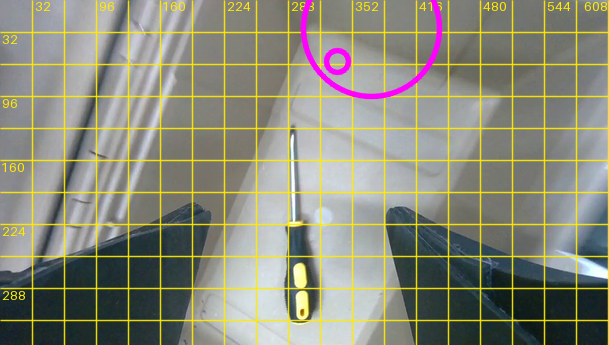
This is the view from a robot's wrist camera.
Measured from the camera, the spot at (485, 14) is 7.4 inches away.
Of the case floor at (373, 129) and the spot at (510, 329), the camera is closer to the spot at (510, 329).
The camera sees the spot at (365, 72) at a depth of 11.5 inches.
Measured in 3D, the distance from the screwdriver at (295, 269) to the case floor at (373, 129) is 6.0 inches.
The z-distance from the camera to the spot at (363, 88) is 11.6 inches.
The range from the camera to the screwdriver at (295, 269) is 11.7 inches.
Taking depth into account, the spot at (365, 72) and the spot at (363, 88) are 0.6 inches apart.
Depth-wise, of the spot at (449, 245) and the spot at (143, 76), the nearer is the spot at (449, 245).
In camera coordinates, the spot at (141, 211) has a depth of 7.7 inches.
